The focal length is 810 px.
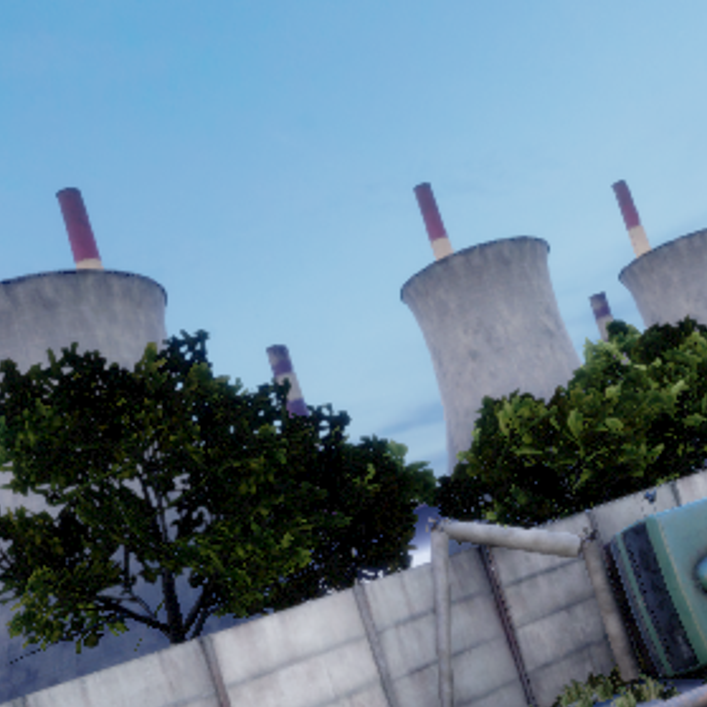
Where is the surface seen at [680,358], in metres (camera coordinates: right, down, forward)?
(9.72, 0.21, 23.01)

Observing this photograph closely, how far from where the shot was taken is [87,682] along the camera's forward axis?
1323 cm

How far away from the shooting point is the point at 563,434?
21.3m

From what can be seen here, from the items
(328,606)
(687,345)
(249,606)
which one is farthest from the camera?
(687,345)

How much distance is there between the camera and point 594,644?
54.4ft

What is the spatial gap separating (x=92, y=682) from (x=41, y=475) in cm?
390

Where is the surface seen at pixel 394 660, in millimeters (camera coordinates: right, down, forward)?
(791, 5908, 14935)

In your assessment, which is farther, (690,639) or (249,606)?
(249,606)

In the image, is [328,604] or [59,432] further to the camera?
[59,432]

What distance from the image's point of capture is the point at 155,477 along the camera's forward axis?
1664 centimetres

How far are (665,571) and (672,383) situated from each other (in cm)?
1197

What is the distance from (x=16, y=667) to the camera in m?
79.2

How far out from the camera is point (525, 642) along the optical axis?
628 inches

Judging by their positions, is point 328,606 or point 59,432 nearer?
point 328,606

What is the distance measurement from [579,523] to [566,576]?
1.27 meters

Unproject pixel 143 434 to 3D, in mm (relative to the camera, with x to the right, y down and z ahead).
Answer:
(-3902, 1681, 16232)

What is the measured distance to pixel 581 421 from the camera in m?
20.8

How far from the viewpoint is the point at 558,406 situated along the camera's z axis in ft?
69.2

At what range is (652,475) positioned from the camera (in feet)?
69.2

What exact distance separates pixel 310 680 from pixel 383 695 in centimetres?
147

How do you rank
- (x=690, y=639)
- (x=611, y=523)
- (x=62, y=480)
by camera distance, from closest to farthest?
(x=690, y=639), (x=62, y=480), (x=611, y=523)

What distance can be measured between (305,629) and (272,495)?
309 centimetres

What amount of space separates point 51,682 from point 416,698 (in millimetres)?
72031
